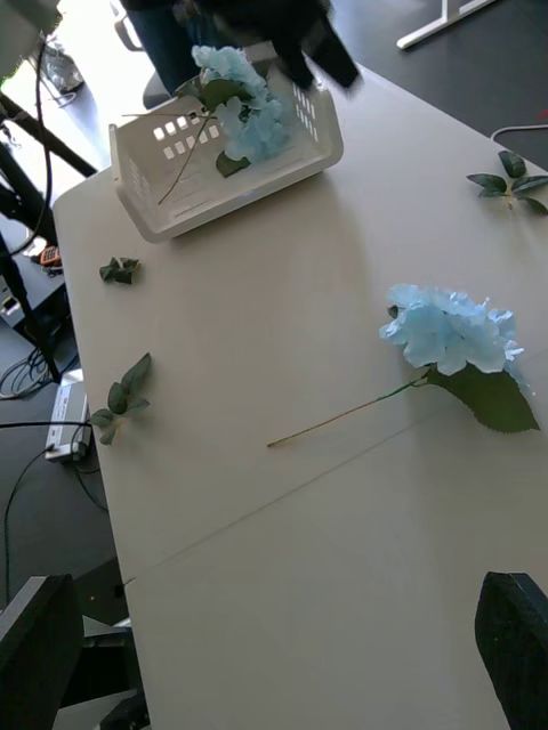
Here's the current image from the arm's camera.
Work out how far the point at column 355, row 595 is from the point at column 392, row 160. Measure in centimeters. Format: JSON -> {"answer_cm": 64.9}
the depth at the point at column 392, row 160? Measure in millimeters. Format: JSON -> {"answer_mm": 732}
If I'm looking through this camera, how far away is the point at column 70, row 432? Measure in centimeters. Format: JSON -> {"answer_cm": 159.2}
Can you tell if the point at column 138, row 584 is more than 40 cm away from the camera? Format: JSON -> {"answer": true}
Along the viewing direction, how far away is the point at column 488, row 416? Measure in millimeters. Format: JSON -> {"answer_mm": 462}
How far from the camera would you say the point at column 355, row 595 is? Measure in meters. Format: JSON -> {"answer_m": 0.414}
